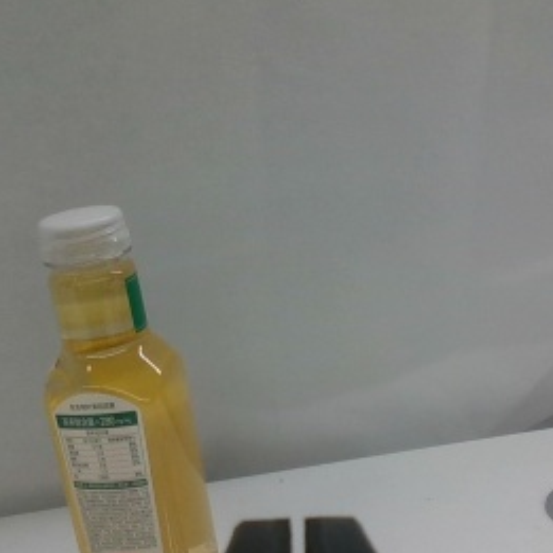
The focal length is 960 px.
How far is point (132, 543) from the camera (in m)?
0.457
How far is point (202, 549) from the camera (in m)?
0.482
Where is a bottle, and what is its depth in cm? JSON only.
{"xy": [115, 397], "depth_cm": 43.1}
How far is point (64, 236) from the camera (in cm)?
42.1
